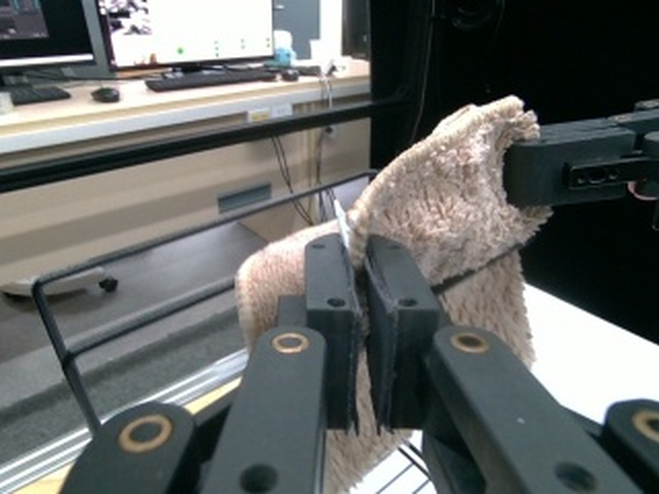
Where in the image can you see the towel? Don't guess: give "none" if it isn't shown. (456, 217)
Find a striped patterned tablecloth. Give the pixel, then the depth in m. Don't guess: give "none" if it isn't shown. none
